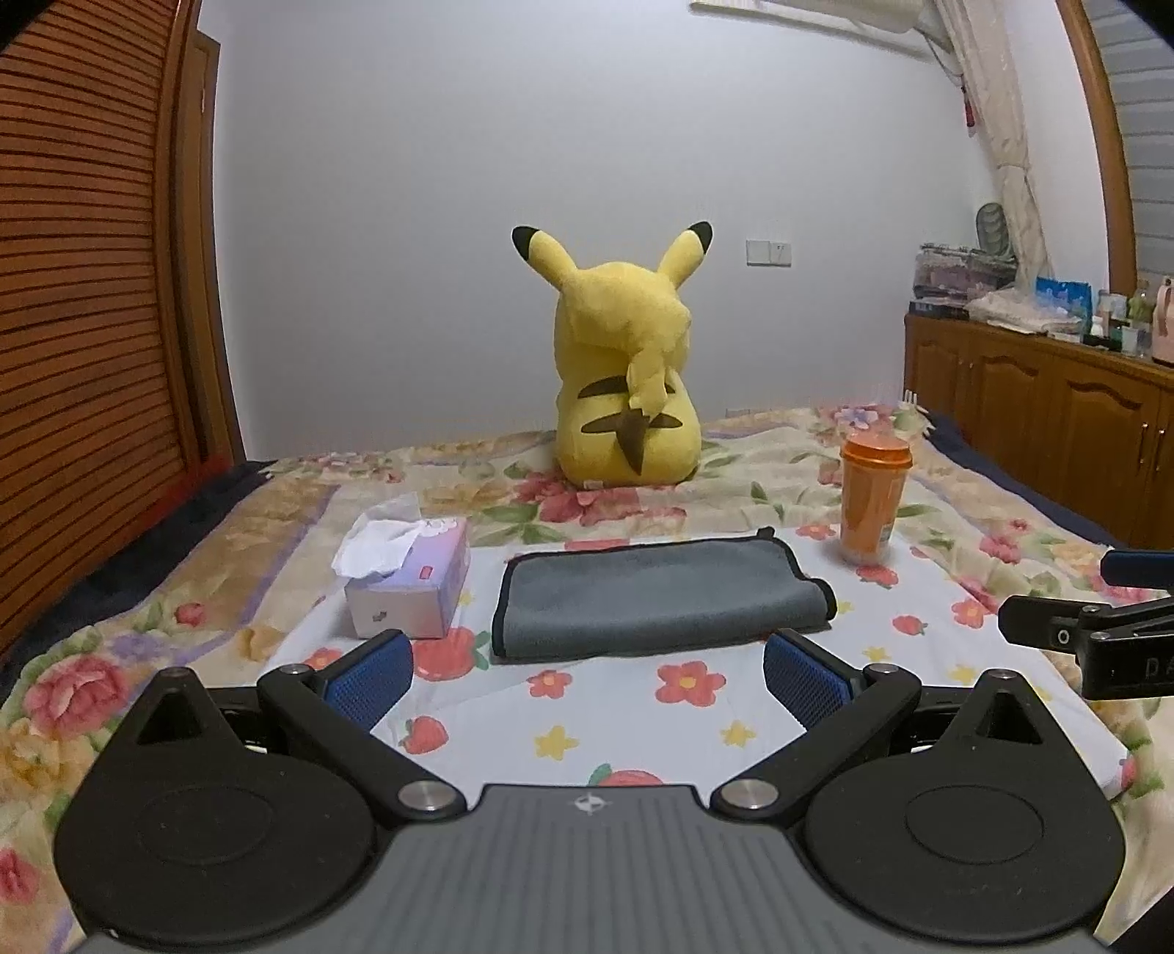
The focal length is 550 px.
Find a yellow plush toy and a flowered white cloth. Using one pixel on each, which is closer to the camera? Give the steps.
Yellow plush toy: at (624, 368), depth ≈ 80.7 cm
Flowered white cloth: at (698, 705), depth ≈ 37.8 cm
Depths: 37.8 < 80.7
Answer: flowered white cloth
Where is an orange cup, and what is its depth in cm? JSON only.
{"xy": [874, 500], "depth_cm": 52.1}
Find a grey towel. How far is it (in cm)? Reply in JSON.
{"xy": [654, 599], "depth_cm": 49.3}
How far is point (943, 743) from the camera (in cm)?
6.3
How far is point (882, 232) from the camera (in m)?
1.65
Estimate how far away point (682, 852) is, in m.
0.05
